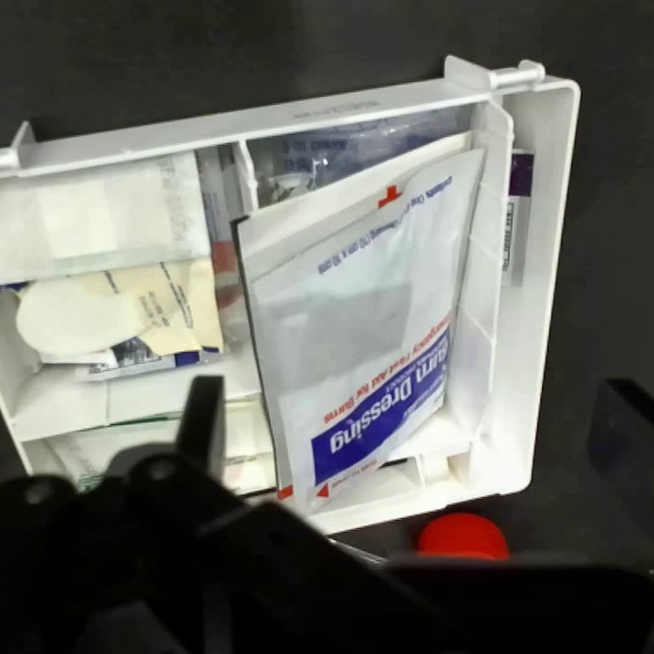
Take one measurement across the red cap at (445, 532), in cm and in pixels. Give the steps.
True span: about 5.6 cm
Edges: (410, 531), (504, 536)
Span in the image = sqrt((504 - 410)^2 + (536 - 531)^2) = 94 px
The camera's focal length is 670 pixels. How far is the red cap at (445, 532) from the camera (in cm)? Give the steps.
Distance from the camera = focal length * true span / span in the image = 670 * 5.6 / 94 = 39.9 cm
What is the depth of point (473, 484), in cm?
33.5
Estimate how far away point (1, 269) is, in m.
0.24
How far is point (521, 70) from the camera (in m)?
0.23
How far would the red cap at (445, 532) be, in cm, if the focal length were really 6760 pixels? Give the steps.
Distance from the camera = focal length * true span / span in the image = 6760 * 5.6 / 94 = 402.7 cm
